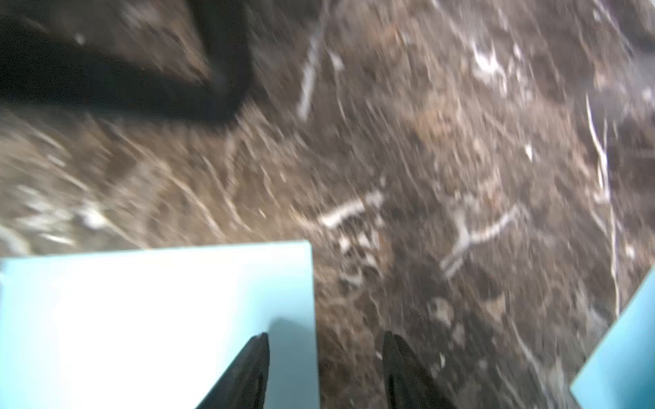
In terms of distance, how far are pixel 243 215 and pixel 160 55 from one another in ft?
0.279

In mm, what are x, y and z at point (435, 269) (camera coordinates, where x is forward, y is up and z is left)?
(130, -34, -60)

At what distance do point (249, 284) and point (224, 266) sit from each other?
0.014 m

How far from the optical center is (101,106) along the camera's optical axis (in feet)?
0.343

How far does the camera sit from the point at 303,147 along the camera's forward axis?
125mm

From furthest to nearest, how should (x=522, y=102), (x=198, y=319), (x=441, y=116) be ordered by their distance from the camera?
(x=522, y=102)
(x=441, y=116)
(x=198, y=319)

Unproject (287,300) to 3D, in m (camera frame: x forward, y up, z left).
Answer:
(0.108, -0.042, 0.019)

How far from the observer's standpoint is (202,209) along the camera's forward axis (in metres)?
0.107

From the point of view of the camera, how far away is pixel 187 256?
3.98 inches

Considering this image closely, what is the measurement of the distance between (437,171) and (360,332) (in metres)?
0.097

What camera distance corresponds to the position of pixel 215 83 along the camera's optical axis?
0.119m

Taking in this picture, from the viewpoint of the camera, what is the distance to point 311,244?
116 mm

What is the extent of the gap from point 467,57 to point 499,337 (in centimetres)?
17.0

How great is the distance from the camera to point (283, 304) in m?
0.107

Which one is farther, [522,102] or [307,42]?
[522,102]

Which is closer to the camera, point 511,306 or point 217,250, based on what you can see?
point 217,250

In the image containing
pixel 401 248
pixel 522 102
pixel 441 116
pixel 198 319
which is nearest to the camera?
pixel 198 319

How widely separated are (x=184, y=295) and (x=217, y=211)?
36 millimetres

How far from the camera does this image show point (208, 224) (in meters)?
0.106

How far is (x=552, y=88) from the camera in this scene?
183 millimetres

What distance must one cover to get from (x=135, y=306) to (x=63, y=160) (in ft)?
0.216

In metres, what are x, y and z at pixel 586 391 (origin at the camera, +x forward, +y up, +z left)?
(0.139, -0.104, -0.155)

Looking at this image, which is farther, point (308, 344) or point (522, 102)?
point (522, 102)
